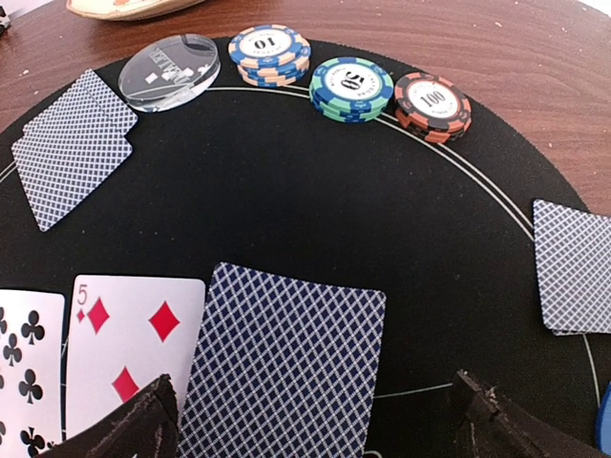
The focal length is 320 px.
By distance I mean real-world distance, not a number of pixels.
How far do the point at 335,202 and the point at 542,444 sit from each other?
0.11 meters

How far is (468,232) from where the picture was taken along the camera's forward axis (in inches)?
4.91

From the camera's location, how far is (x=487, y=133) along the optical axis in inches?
5.82

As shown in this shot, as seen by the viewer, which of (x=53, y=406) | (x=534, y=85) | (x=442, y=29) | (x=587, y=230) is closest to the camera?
(x=53, y=406)

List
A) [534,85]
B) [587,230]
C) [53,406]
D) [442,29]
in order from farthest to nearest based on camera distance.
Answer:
[442,29]
[534,85]
[587,230]
[53,406]

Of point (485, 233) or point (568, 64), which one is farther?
point (568, 64)

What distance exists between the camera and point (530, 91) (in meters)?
0.17

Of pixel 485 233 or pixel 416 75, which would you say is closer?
pixel 485 233

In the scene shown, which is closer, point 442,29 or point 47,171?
point 47,171

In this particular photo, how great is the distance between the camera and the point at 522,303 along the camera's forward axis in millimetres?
112

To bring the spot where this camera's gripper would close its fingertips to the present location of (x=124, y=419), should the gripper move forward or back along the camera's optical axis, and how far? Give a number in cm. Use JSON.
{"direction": "back", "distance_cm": 2.9}

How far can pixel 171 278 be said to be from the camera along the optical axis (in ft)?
0.38

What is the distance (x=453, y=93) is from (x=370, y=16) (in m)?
0.10

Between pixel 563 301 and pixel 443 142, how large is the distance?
0.09 meters

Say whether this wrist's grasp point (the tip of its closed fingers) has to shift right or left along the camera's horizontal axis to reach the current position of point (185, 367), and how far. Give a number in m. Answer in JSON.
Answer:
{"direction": "left", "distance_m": 0.046}

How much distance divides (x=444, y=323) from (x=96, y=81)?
22.8cm

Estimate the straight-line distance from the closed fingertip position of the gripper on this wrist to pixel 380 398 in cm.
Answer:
2.4

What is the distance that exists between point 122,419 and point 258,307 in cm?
5.9

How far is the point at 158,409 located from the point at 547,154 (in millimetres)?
216

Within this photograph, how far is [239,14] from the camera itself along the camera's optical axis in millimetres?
195

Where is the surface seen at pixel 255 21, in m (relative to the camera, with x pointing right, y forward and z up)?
(-0.038, 0.190, 0.141)

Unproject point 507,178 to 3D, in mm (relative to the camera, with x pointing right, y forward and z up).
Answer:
(96, 136, 23)

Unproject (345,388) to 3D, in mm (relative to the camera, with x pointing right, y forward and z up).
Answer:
(11, 98, -54)

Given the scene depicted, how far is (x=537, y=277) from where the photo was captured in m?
0.12

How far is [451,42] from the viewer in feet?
0.61

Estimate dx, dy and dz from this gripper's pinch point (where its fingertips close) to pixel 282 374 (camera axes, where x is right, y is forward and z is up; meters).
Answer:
(-0.011, 0.007, 0.006)

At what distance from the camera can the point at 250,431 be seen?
91mm
